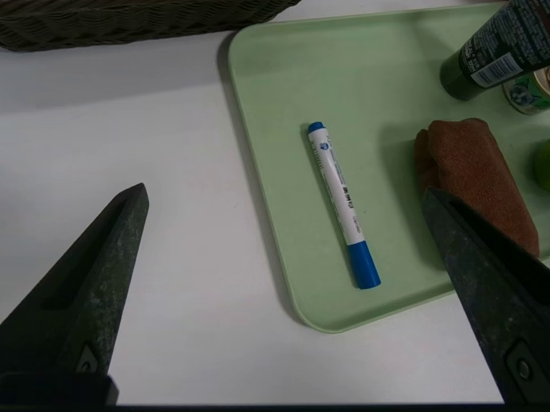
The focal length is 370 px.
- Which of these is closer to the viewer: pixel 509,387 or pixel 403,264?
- Of pixel 403,264 and pixel 509,387, the one nearer the lens is pixel 509,387.
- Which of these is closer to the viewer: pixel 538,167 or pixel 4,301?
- Of pixel 4,301 and pixel 538,167, the one nearer the lens is pixel 4,301.
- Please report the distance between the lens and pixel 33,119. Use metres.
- Pixel 33,119 lies at roughly 0.269 m from the camera.
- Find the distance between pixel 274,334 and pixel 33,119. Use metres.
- Going straight from pixel 274,334 to pixel 33,119 covers 0.248 m.
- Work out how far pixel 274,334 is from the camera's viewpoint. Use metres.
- Seen from the camera, pixel 274,334 lies at a depth of 0.287 m.
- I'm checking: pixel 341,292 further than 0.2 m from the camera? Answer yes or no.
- Yes
